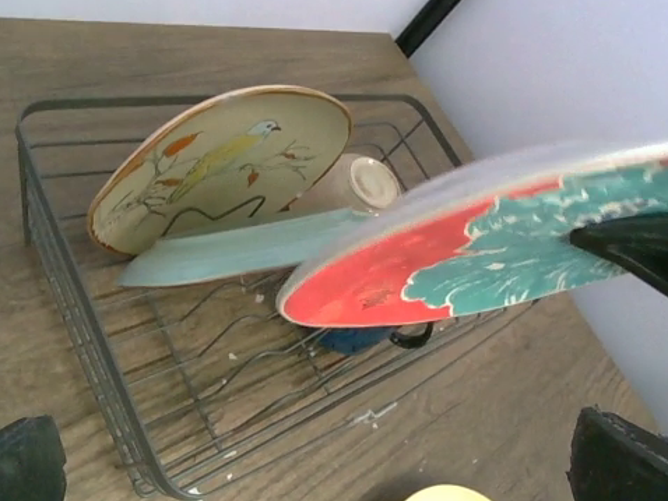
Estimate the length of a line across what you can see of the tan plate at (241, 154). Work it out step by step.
Real span ≈ 18.7 cm
Edge pixels: (93, 199), (350, 122)
Apparent span = √((350 − 93)² + (199 − 122)²) = 268 px
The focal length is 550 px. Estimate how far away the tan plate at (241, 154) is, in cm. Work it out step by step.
Depth = focal length × real span / apparent span = 550 × 18.7 / 268 = 38.4 cm
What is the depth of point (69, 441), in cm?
34.9
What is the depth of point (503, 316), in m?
0.666
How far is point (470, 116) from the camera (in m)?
0.876
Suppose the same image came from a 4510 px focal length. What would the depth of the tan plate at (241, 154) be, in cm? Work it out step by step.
Depth = focal length × real span / apparent span = 4510 × 18.7 / 268 = 314.7 cm
